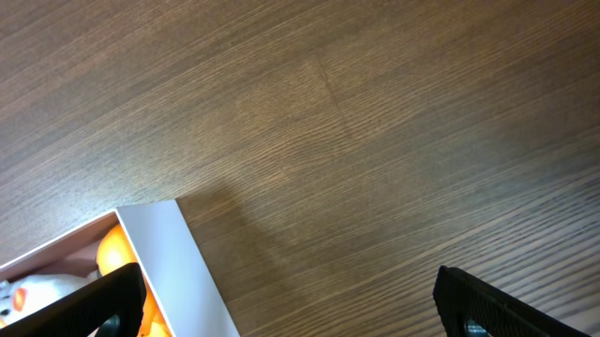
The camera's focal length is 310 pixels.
Q: What's the spacing between the jaw tips and the orange toy at pixel 115,256?
A. 48 centimetres
B. 22 centimetres
A: B.
